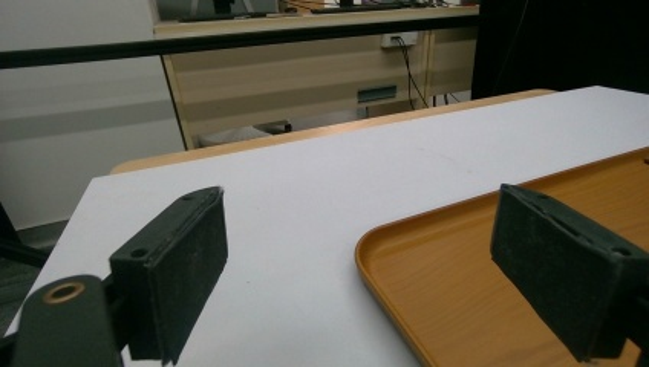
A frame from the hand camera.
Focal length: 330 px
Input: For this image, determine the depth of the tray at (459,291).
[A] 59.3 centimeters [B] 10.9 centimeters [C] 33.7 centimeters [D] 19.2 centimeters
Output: [D]
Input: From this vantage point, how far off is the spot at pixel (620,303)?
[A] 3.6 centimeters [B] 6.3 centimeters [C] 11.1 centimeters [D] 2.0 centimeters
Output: [B]
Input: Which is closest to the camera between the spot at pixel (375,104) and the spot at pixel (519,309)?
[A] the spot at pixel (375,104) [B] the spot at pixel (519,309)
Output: [B]
